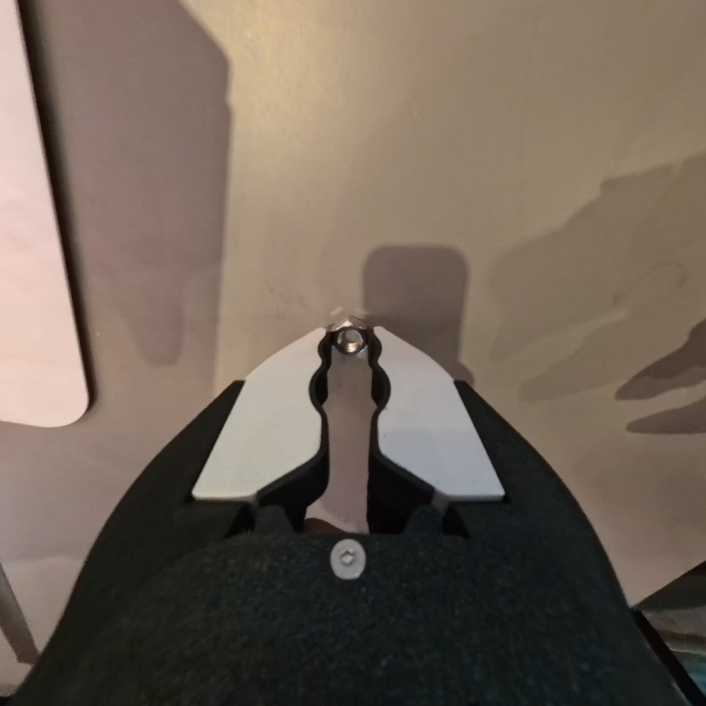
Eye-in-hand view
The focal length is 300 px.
By my estimate, the spot at <573, 252> is 133 millimeters from the camera.
The spot at <320, 443> appears at a camera distance of 74 millimeters.
Of the spot at <180, 75> and the spot at <63, 339>, nearest the camera position is the spot at <180, 75>.
The distance from the camera to the spot at <703, 0> comes out to 96 millimeters.
